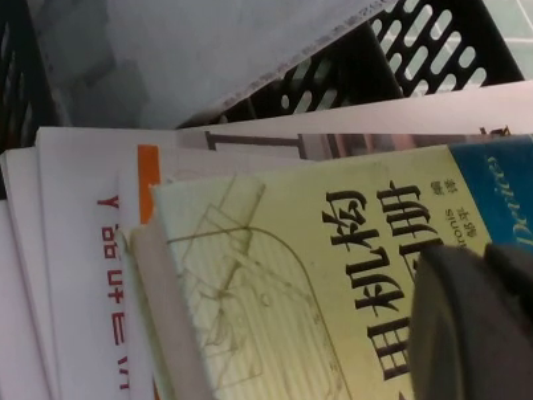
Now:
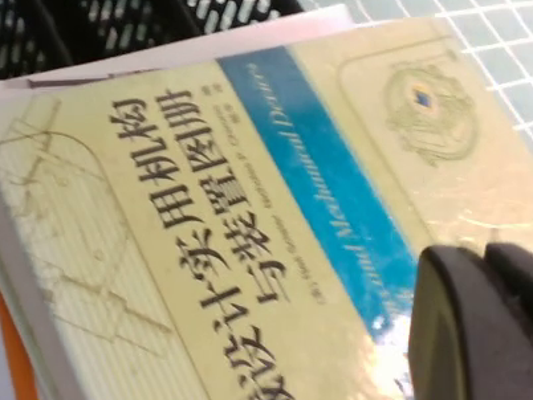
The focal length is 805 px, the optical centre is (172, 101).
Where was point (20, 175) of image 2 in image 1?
[213, 285]
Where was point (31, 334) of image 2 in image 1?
out of view
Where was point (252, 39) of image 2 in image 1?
[468, 110]
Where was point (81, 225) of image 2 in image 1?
[283, 364]
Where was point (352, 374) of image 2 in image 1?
out of view
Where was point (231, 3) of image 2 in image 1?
[421, 49]
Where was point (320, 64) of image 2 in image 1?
out of view
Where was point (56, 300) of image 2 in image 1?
out of view
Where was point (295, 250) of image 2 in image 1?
out of view
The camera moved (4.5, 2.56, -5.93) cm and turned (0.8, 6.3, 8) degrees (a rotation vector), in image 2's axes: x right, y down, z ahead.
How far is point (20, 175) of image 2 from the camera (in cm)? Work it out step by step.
Match in image 1: (213, 285)
Lens distortion: small
Corrected for the turn = (213, 285) rotated by (-0.8, -6.3, -8) degrees = (151, 295)
Parallax in x = 151 - 20 = 131 px
Pixels from centre = 151 - 172 = -21 px
Depth = (focal length * move right - pixels from centre * move ahead) / parallax = (805 * 4.5 - (-21) * (-5.93)) / 131 = (3622.5 - 124.53) / 131 = 3497.97 / 131 = 26.7 cm
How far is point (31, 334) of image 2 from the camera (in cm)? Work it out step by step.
Match in image 1: out of view, so can't triangulate
Depth by eye ≈ 26.4 cm
